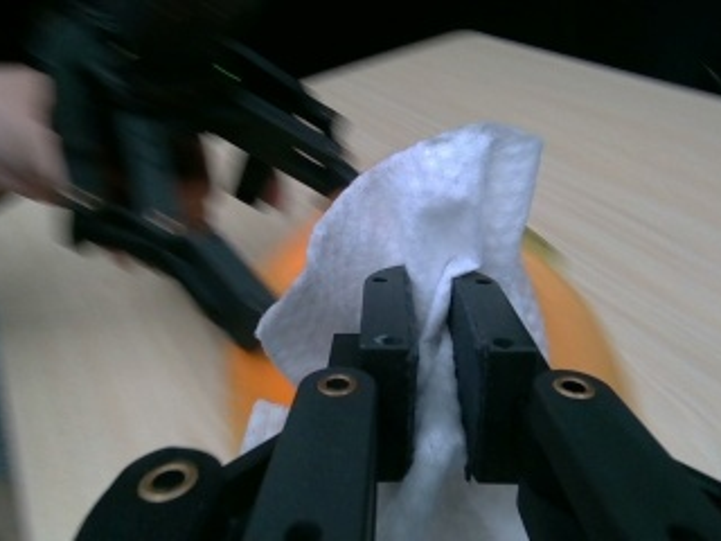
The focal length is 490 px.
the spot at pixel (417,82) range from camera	0.542 m.
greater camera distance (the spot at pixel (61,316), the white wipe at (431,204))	The spot at pixel (61,316).
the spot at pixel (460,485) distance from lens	0.081 m.
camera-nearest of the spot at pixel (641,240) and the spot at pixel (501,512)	The spot at pixel (501,512).
